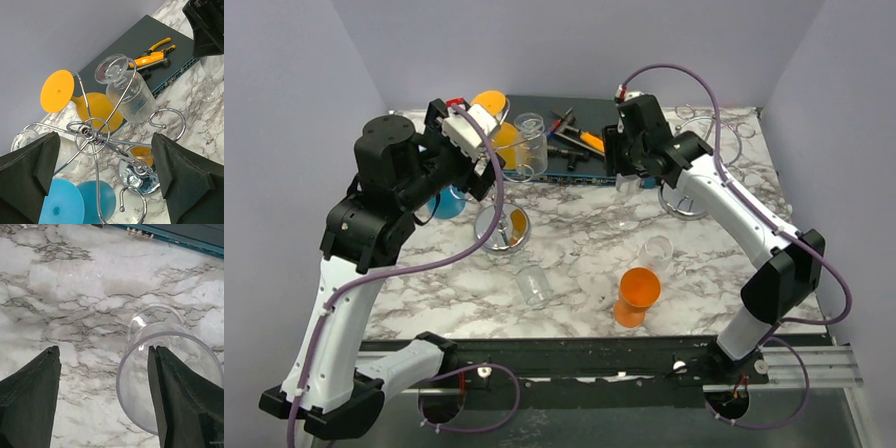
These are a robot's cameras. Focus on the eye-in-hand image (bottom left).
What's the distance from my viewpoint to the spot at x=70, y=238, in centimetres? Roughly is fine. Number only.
36

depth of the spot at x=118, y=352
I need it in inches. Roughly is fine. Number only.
15

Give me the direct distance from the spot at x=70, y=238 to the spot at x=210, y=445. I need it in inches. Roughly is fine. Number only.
13

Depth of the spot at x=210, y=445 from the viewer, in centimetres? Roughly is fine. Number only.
6

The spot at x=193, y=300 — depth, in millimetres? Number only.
353

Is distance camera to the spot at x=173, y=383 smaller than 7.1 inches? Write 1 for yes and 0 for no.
1

